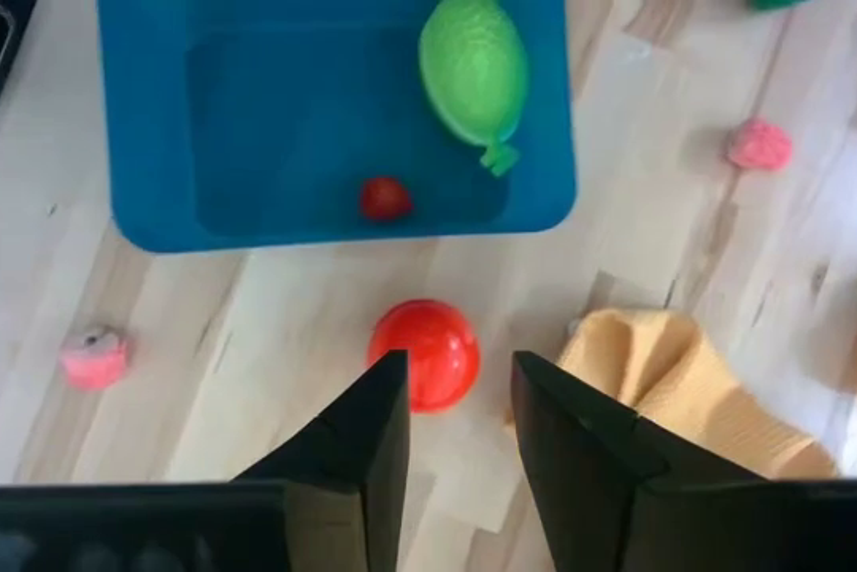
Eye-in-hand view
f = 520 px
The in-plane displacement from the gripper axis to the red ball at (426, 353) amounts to 1 centimetre left and 6 centimetres down.
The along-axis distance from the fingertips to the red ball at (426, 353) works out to 12 centimetres.
